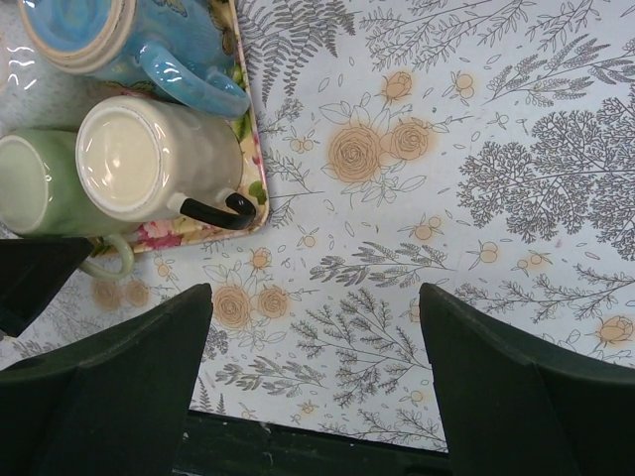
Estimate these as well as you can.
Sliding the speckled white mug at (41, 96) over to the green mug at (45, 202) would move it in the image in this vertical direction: down.
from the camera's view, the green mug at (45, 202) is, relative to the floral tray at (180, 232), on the left.
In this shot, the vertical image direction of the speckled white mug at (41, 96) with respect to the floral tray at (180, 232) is up.
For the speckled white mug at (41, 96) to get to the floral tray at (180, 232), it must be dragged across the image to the right.
